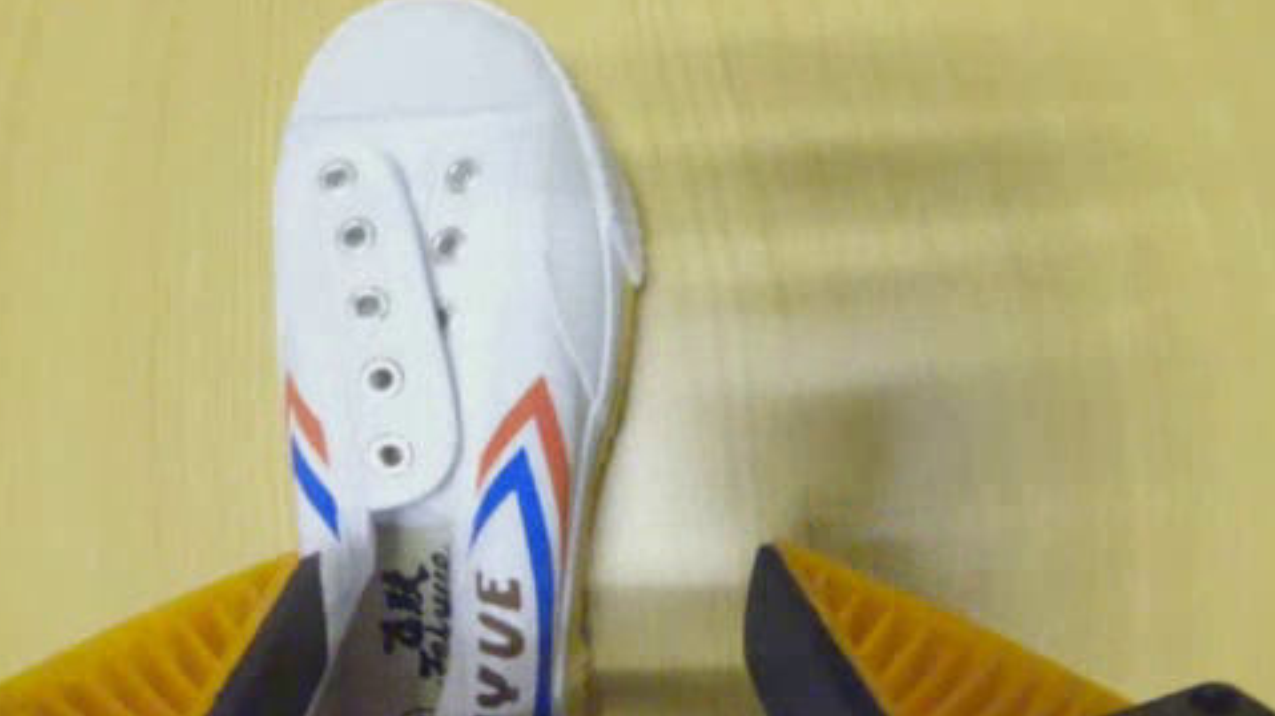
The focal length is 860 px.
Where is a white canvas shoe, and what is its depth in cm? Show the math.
Pixel: (459, 224)
Endpoints: (291, 448), (602, 448)
Apparent span = 602 − 291 = 311 px
Real span ≈ 6.6 cm
Distance = focal length × real span ÷ apparent span = 860 × 6.6 ÷ 311 = 18.3 cm
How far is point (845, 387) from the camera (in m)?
0.20
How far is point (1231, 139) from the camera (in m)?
0.20
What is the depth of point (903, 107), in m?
0.23
